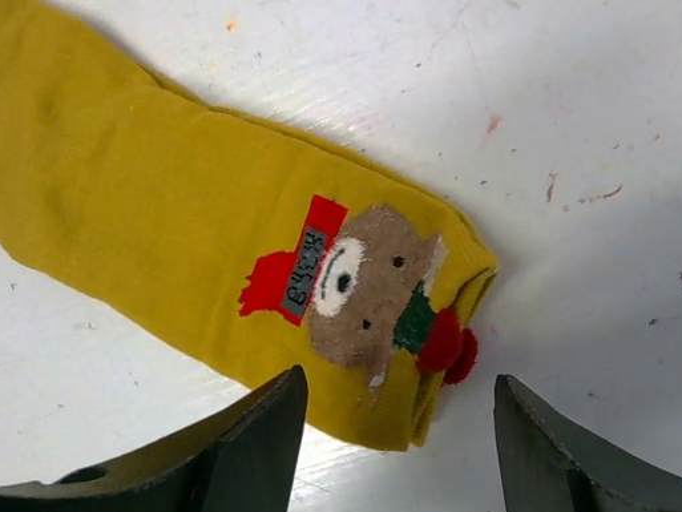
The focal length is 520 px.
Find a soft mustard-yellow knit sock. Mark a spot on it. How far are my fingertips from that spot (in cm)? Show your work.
Where the fingertips would meet: pixel (398, 384), depth ≈ 14.9 cm
Soft mustard-yellow knit sock: pixel (269, 252), depth ≈ 17.0 cm
Ahead = object depth - fingertip depth = 17.0 - 14.9 = 2.1 cm
Right of the fingertips ≈ -4.3 cm
Down from the fingertips ≈ -4.1 cm
Total distance = √(ahead² + right² + down²) = √(2.1² + (-4.3)² + (-4.1)²) = 6.3 cm
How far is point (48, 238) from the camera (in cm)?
17.4
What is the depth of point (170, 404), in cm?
19.4
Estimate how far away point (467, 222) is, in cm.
15.7
